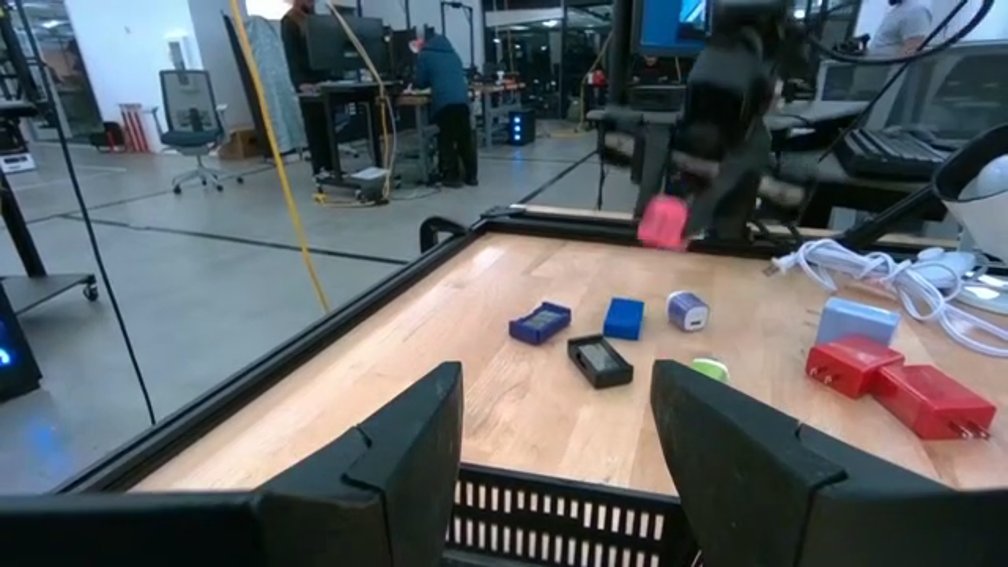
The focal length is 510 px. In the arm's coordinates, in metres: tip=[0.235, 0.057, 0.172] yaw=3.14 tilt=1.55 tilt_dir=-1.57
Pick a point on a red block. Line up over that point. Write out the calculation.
Red block: at (947, 415)
Spot straight below the gripper: below the image
Offset right in the image: about 0.295 m
Offset up in the image: about 0.203 m
Image right, in the arm's axes = (cos(yaw), sin(yaw)) = (cos(3.14), sin(3.14)) = (-1.000, 0.002)
Image up, in the arm's axes = (-sin(yaw), cos(yaw)) = (-0.002, -1.000)
Move = offset right * image right + offset up * image up = 0.295 * (-1.000, 0.002) + 0.203 * (-0.002, -1.000) = (-0.295, -0.202) m
Goal = tip + move = (0.235, 0.057) + (-0.295, -0.202) = (-0.060, -0.145) m
Distance to move = sqrt((-0.295)^2 + (-0.202)^2) = 0.358 m
Lined up to begin with (within 0.02 m)? 0.358 >= 0.02, so no
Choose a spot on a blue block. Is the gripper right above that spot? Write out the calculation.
Blue block: at (624, 317)
Spot straight below the gripper: below the image
Offset right in the image: about 0.102 m
Offset up in the image: about 0.367 m
Image right, in the arm's axes = (cos(yaw), sin(yaw)) = (cos(3.14), sin(3.14)) = (-1.000, 0.002)
Image up, in the arm's axes = (-sin(yaw), cos(yaw)) = (-0.002, -1.000)
Move = offset right * image right + offset up * image up = 0.102 * (-1.000, 0.002) + 0.367 * (-0.002, -1.000) = (-0.103, -0.367) m
Goal = tip + move = (0.235, 0.057) + (-0.103, -0.367) = (0.132, -0.310) m
Distance to move = sqrt((-0.103)^2 + (-0.367)^2) = 0.381 m
Lined up (within 0.02 m)? 0.381 >= 0.02, so no
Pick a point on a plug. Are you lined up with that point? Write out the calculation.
Plug: at (844, 363)
Spot straight below the gripper: below the image
Offset right in the image: about 0.257 m
Offset up in the image: about 0.261 m
Image right, in the arm's axes = (cos(yaw), sin(yaw)) = (cos(3.14), sin(3.14)) = (-1.000, 0.002)
Image up, in the arm's axes = (-sin(yaw), cos(yaw)) = (-0.002, -1.000)
Move = offset right * image right + offset up * image up = 0.257 * (-1.000, 0.002) + 0.261 * (-0.002, -1.000) = (-0.258, -0.260) m
Goal = tip + move = (0.235, 0.057) + (-0.258, -0.260) = (-0.023, -0.203) m
Distance to move = sqrt((-0.258)^2 + (-0.260)^2) = 0.366 m
Lined up (within 0.02 m)? 0.366 >= 0.02, so no
